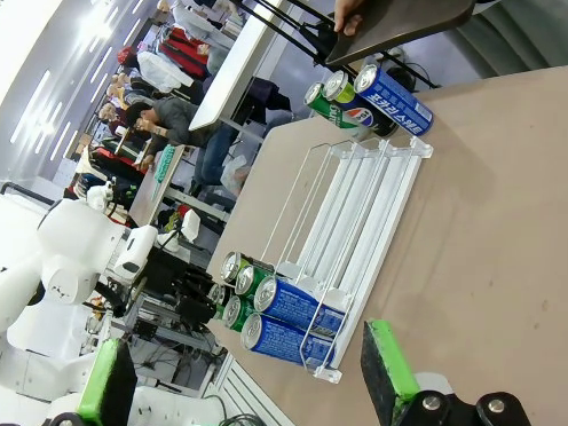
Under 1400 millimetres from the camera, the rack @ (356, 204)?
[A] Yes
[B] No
A
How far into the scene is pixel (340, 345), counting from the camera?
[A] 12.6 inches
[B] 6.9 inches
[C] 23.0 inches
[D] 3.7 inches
C
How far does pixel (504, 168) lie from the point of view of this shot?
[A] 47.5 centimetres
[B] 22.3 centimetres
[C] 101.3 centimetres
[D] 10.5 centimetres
A
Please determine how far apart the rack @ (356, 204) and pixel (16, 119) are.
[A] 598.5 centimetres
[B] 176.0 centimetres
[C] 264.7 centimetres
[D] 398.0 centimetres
D
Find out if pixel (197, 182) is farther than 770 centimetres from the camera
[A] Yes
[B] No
B
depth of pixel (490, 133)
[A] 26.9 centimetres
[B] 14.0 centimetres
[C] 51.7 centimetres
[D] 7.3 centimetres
C
